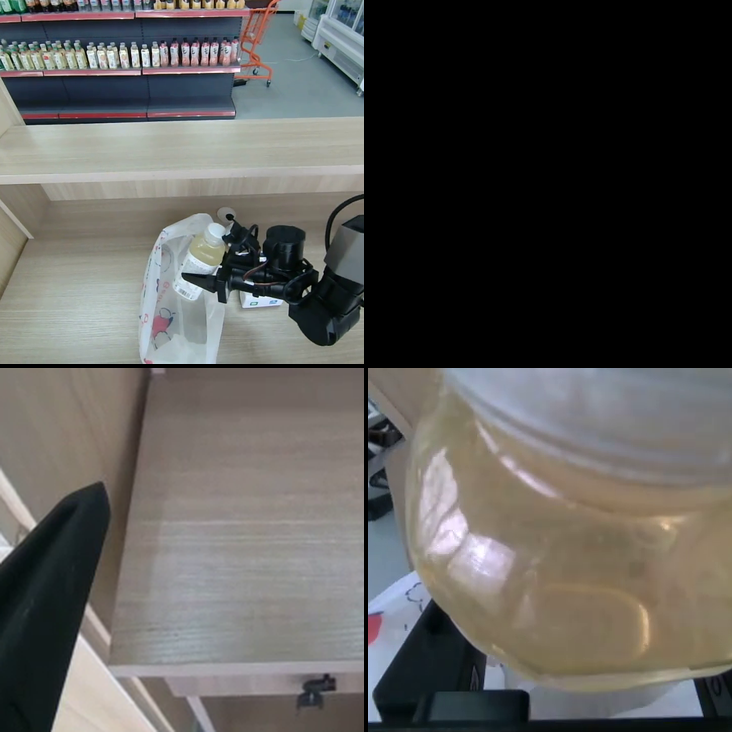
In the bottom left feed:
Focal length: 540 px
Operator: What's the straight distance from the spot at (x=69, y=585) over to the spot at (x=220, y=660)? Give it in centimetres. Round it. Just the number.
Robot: 33
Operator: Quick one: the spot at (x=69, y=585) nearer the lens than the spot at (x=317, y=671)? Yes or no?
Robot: Yes
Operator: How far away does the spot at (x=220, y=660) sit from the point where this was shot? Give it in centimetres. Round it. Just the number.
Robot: 43
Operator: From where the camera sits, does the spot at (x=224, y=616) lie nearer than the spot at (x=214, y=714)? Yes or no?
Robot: Yes
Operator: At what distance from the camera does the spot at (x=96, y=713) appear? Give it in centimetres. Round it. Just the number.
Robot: 76
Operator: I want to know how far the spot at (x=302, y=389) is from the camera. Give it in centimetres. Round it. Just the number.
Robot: 57
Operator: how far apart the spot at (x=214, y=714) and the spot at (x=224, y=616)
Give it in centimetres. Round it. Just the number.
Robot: 36
